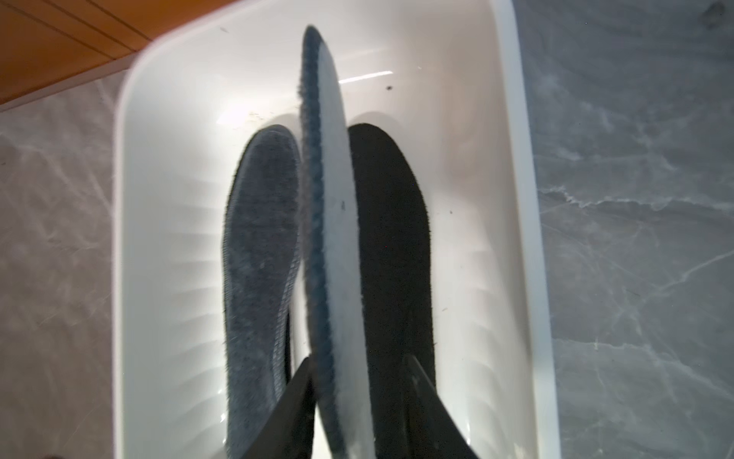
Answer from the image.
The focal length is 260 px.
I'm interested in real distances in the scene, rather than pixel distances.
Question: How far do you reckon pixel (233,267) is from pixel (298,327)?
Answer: 7.1 centimetres

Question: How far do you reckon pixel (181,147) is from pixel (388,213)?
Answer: 17.8 centimetres

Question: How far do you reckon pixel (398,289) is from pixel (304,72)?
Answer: 13.7 centimetres

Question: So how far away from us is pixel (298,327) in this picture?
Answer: 21.2 centimetres

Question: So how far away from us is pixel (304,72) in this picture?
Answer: 7.7 centimetres

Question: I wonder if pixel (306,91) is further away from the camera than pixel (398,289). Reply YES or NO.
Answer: NO

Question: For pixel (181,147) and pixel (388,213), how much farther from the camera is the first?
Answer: 3.2 centimetres

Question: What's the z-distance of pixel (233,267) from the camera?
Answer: 21.4 centimetres

